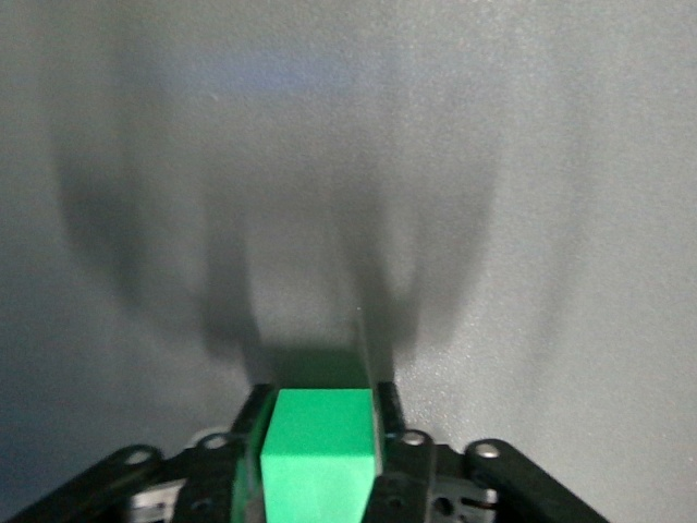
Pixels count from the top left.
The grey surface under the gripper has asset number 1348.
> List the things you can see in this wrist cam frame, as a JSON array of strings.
["green block", "black gripper fingers", "silver screws", "grey surface"]
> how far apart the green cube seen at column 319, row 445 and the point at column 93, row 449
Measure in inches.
4.1 inches
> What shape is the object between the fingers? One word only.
Cube
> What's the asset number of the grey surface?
It's 1348.
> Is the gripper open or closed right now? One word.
Open
